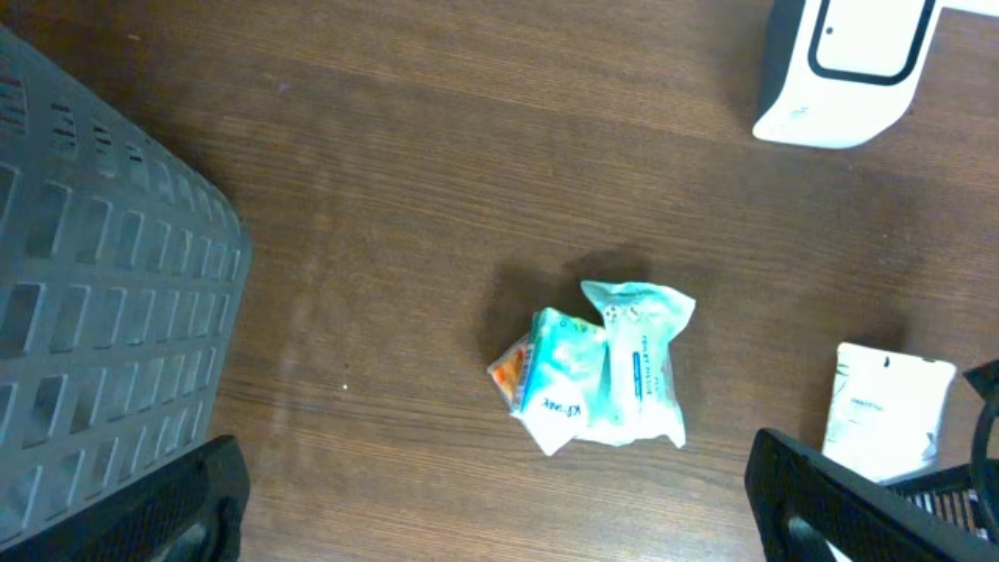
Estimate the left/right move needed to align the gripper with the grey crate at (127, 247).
Left 17.0cm.
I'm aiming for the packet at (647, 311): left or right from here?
Right.
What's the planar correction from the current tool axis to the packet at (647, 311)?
Right 10.2cm, down 10.1cm.
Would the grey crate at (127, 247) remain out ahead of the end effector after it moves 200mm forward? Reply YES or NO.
NO.
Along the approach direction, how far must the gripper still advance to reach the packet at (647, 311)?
23.6cm.
